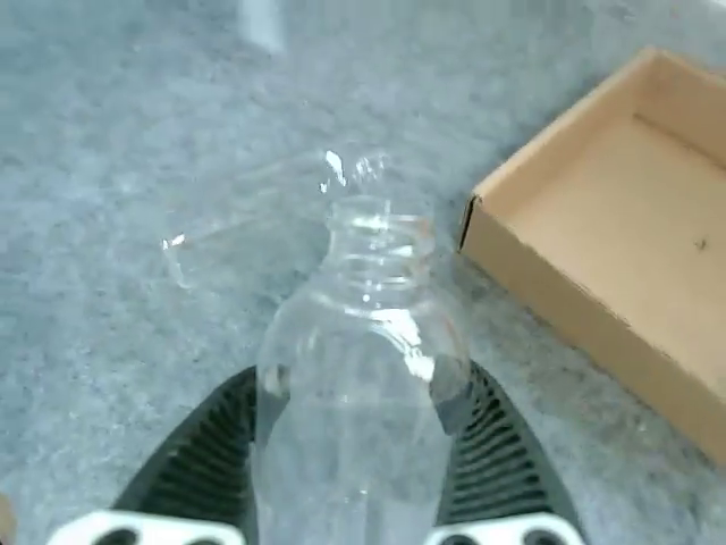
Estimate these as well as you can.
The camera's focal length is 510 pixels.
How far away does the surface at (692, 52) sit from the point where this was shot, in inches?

~12.9 inches

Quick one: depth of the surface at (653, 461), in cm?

~19.7 centimeters

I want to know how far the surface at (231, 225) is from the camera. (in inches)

~9.8 inches

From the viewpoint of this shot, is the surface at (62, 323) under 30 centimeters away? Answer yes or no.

Yes

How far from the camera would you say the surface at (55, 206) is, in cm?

~25.4 centimeters

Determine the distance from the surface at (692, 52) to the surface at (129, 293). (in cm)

~36.1 centimeters

